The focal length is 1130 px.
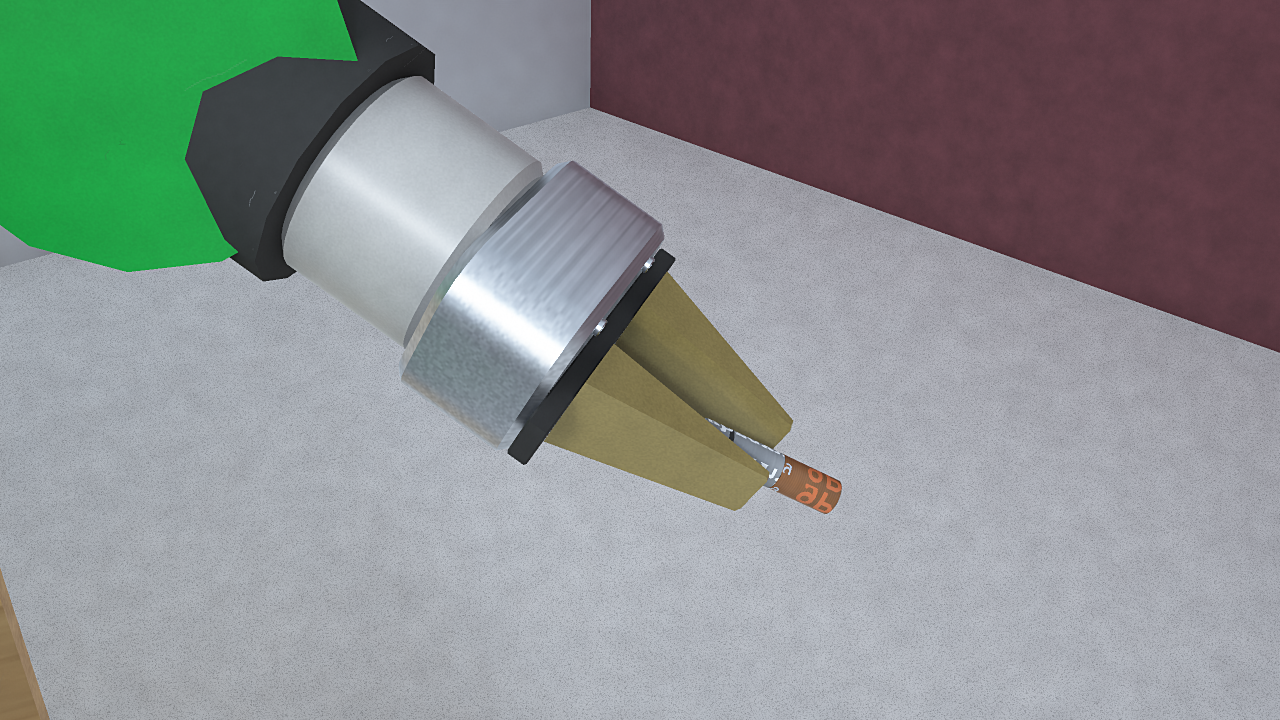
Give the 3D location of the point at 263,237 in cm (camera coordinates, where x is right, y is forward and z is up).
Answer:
(-9.6, 29.0, 3.1)

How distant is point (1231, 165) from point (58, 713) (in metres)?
2.041

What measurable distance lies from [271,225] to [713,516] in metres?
1.383

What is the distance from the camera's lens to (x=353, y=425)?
1804mm

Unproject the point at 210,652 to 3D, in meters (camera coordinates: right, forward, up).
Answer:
(-0.520, 1.373, -0.354)

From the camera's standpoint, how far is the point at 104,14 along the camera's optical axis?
10.26 inches

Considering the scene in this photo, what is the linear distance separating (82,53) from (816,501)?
217mm

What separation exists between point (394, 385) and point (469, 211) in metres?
1.670

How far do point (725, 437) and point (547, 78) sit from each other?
2.899 metres

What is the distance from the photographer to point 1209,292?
2164mm

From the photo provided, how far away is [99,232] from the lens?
284 mm

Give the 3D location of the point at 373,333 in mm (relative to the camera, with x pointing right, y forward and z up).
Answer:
(-485, 2064, 48)

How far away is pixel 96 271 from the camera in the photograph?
88.32 inches

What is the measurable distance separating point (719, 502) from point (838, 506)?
1.388 metres

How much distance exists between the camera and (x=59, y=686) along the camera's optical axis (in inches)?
51.93

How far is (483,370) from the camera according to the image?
0.284 m

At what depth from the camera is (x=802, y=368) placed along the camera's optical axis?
200.4cm

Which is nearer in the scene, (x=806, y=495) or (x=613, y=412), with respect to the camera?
(x=613, y=412)

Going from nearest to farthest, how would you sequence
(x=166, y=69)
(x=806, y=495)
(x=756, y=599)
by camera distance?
(x=166, y=69), (x=806, y=495), (x=756, y=599)

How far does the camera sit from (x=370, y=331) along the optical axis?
6.790 ft

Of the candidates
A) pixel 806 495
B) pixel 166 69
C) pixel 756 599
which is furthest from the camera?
pixel 756 599

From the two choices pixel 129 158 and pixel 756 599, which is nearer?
pixel 129 158
